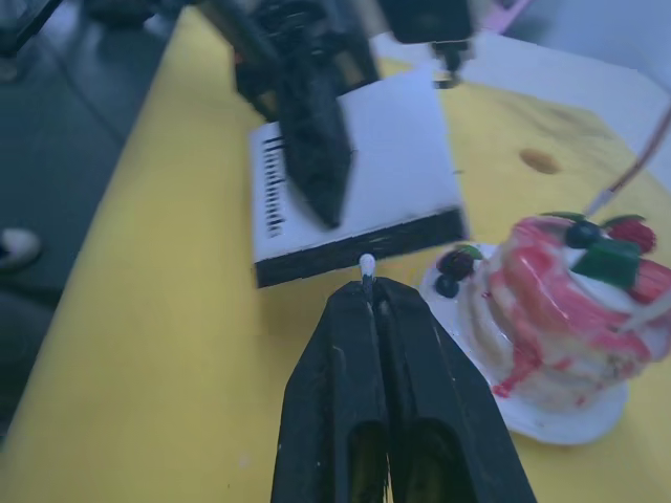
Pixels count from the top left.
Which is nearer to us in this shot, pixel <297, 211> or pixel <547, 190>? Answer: pixel <297, 211>
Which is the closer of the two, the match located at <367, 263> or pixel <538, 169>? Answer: match located at <367, 263>
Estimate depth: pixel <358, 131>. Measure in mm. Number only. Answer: 164
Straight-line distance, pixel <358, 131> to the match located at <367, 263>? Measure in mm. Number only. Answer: 74
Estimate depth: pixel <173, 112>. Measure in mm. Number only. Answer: 292
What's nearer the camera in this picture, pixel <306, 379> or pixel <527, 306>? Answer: pixel <306, 379>
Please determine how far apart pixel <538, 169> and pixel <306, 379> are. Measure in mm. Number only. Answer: 384
